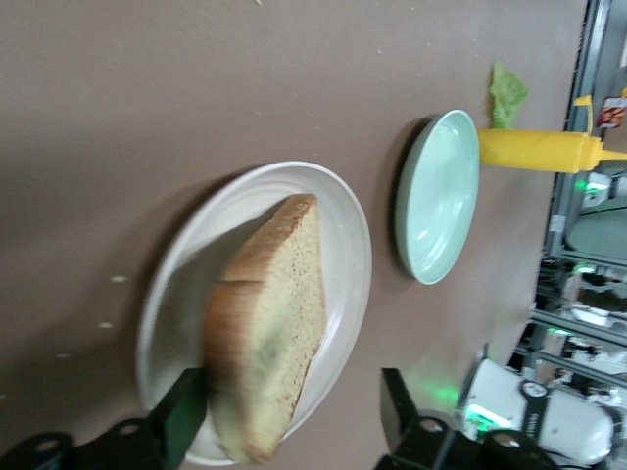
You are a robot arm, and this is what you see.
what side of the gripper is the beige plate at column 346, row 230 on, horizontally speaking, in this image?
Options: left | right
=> right
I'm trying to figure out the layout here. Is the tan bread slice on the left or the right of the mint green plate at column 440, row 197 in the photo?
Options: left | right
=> left
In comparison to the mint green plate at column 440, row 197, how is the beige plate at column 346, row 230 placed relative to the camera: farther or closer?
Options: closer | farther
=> closer
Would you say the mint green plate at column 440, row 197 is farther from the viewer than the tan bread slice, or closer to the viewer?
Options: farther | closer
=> farther
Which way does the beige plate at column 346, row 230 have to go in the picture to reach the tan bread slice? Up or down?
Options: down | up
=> down
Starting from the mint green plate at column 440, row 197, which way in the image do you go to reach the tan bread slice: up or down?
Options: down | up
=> down
